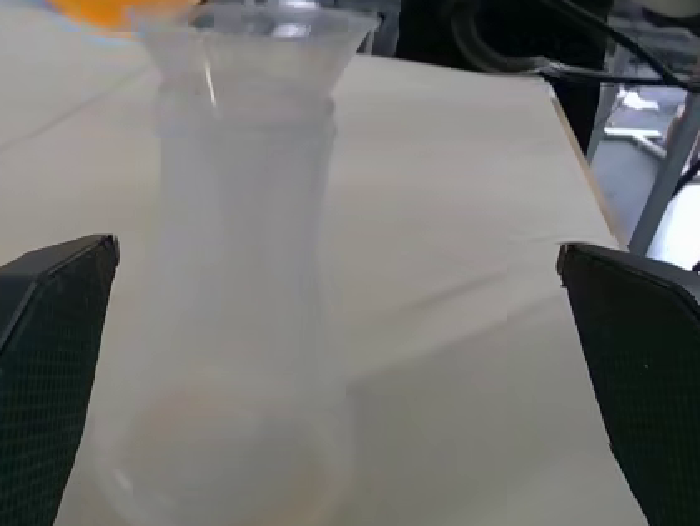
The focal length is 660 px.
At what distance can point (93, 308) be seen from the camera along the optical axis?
0.288 ft

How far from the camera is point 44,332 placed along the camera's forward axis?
2.72 inches

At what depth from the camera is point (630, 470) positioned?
8.6cm

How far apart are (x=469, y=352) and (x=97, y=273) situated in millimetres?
226

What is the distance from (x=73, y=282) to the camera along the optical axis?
0.262 feet

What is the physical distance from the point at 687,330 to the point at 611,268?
1.8 centimetres

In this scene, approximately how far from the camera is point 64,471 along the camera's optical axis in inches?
3.02

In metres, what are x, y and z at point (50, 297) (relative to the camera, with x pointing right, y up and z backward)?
(-0.034, -0.004, -0.072)

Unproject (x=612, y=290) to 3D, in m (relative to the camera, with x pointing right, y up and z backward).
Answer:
(0.034, -0.003, -0.090)

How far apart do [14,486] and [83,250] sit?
3.4 cm

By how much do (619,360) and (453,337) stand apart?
0.712 ft

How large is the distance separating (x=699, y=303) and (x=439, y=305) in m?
0.246

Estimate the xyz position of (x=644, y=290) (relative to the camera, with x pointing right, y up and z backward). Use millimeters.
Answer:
(35, -3, -82)

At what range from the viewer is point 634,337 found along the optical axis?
0.084 meters

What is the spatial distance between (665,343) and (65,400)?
69mm

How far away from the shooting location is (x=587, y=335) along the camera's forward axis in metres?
0.098

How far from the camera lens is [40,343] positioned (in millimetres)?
68

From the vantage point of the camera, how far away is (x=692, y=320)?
74 millimetres
